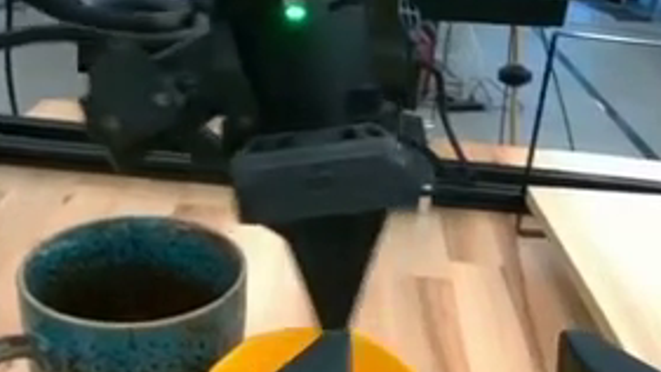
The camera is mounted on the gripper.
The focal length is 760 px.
Operator: The spot at x=250, y=118 and the spot at x=598, y=12: how much farther off is the second one?
Robot: around 456.9 centimetres
Operator: For this image, determine the depth of the spot at x=125, y=97.
Robot: around 28.1 centimetres
Operator: What distance separates the spot at x=641, y=293 from the camera?
Robot: around 51.1 centimetres
Operator: depth of the spot at x=556, y=217
Robot: around 61.3 centimetres
Operator: Is the spot at x=118, y=191 less than 90 centimetres from the camera?
Robot: yes
